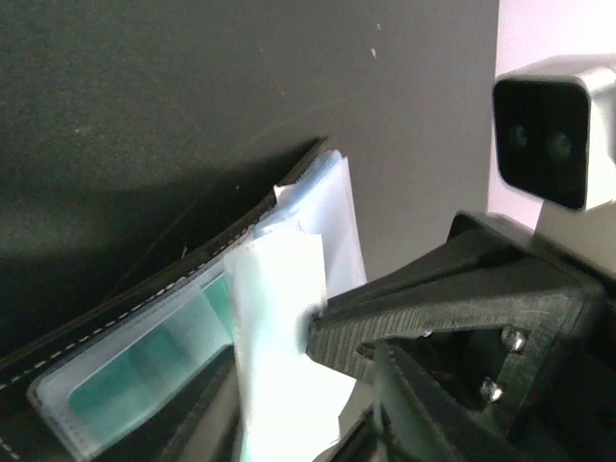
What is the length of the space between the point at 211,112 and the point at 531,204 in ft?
2.249

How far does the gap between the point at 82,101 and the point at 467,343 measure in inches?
5.56

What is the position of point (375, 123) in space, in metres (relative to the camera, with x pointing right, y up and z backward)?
(0.040, 0.067, -0.228)

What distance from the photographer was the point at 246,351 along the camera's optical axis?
0.109 meters

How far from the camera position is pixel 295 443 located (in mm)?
125

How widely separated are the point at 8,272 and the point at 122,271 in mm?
25

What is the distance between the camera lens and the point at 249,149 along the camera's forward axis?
13.6cm

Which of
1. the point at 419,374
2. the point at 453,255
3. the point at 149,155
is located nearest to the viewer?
the point at 419,374

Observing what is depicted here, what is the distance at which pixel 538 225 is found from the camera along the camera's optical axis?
15.2 centimetres

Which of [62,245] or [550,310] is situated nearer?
[62,245]

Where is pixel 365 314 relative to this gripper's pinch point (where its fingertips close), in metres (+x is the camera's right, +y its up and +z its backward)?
(0.017, 0.008, -0.022)

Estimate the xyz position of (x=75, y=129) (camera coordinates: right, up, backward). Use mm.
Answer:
(-54, 24, -86)

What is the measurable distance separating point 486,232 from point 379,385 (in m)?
0.091

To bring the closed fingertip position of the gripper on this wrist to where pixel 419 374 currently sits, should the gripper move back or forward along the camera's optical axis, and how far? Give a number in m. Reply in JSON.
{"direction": "back", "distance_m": 0.022}

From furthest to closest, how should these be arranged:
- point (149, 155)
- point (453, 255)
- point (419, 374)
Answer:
point (453, 255), point (149, 155), point (419, 374)

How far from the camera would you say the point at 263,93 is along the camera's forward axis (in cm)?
14.0

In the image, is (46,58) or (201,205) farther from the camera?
(201,205)

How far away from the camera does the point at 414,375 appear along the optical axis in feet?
0.239

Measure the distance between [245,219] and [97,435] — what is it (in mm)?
75

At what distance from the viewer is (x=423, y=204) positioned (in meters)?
0.329

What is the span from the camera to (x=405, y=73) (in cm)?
26.5

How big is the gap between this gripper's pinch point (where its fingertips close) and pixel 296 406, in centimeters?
3.5

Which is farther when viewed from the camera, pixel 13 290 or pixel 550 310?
pixel 550 310

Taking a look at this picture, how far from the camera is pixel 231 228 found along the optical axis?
5.09 inches

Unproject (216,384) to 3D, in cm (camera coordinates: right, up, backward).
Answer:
(-1.7, -2.8, -6.9)

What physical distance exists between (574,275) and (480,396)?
50 mm

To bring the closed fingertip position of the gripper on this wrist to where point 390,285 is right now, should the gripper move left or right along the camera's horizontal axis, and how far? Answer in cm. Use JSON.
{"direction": "right", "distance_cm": 2.7}
